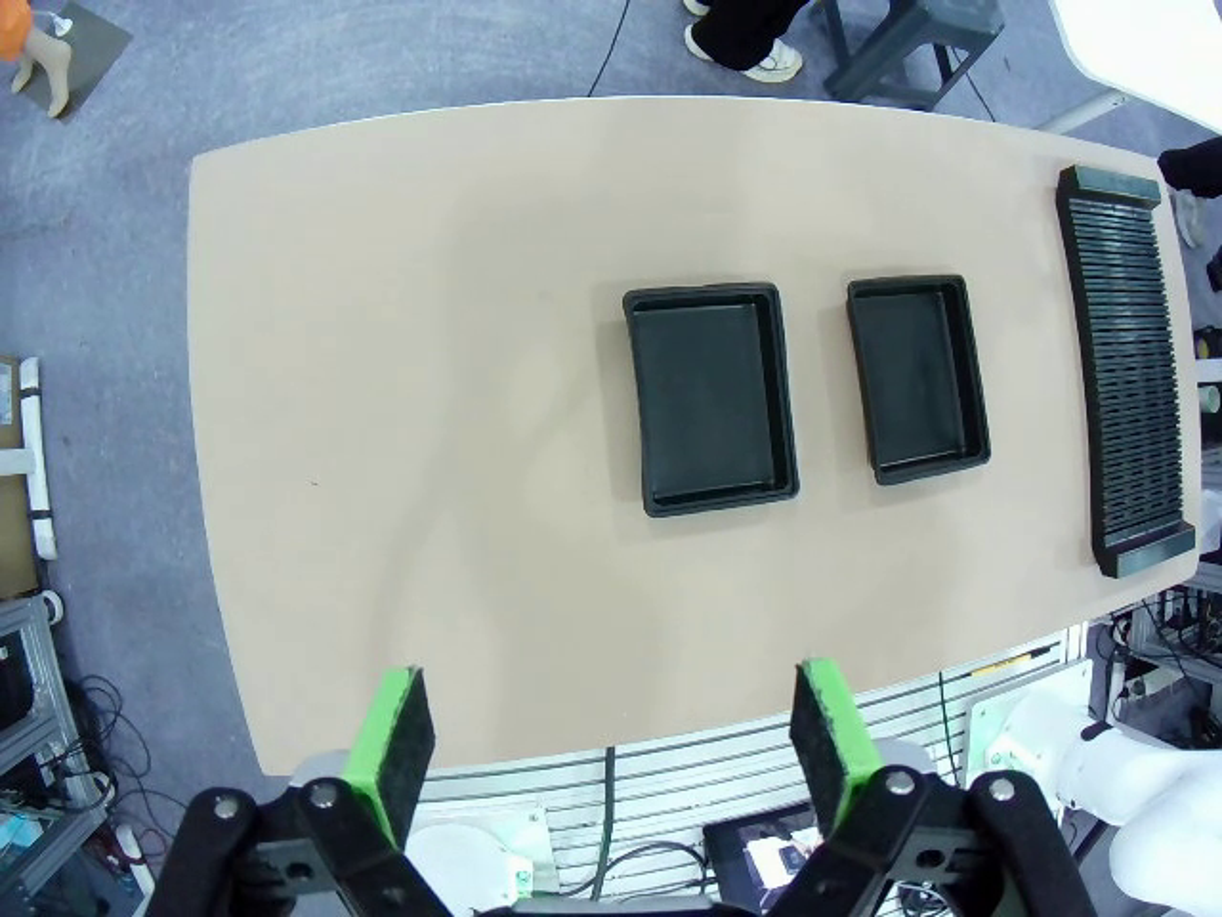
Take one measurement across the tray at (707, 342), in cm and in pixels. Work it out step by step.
True size ≈ 18.9 cm
Edge pixels: (701, 286), (721, 507)
Apparent size = √((721 − 701)² + (507 − 286)²) = 222 px
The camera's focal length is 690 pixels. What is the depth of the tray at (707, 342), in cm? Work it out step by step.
Depth = focal length × true size ÷ apparent size = 690 × 18.9 ÷ 222 = 58.7 cm
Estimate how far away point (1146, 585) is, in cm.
69.7
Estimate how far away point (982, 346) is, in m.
0.641
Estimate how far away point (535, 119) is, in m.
0.566
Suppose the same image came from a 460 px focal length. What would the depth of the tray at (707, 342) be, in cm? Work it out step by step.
Depth = focal length × true size ÷ apparent size = 460 × 18.9 ÷ 222 = 39.2 cm
